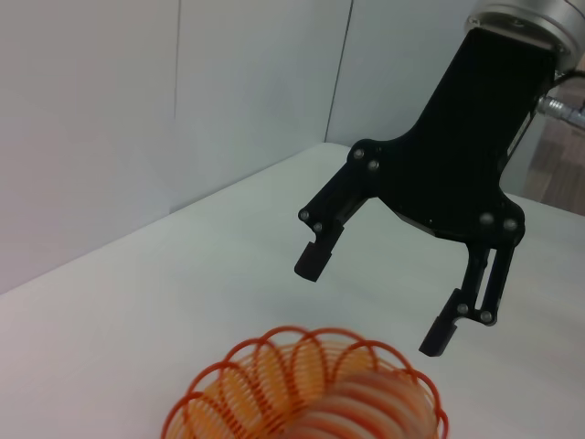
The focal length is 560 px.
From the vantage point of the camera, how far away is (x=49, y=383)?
1.146ft

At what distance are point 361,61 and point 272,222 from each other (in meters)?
0.349

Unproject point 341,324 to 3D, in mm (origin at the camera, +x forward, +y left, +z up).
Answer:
(446, -44, -82)

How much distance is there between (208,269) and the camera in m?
0.493

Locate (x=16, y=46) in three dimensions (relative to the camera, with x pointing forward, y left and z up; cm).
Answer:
(36.4, 17.4, 11.4)

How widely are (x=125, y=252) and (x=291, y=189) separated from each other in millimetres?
243

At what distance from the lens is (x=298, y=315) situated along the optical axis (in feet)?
1.473

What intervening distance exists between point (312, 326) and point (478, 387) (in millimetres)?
128

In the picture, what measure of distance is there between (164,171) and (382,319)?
9.91 inches

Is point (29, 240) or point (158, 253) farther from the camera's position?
point (158, 253)

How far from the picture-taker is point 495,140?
21.9cm

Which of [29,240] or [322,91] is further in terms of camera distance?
[322,91]

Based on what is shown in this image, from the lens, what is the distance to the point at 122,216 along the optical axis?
513 millimetres

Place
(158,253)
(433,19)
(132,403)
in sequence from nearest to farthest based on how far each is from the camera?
(132,403) → (158,253) → (433,19)

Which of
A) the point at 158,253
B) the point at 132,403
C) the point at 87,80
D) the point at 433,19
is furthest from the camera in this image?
the point at 433,19

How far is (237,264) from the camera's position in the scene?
0.506m

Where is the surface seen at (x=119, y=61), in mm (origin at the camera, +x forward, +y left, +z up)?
(445, 132, 127)

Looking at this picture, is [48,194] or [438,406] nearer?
[438,406]

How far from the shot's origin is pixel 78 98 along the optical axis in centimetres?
42.2

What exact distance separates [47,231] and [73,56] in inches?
5.38

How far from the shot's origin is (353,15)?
0.796m

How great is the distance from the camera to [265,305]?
45.5 centimetres

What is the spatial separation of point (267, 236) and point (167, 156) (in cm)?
12.5
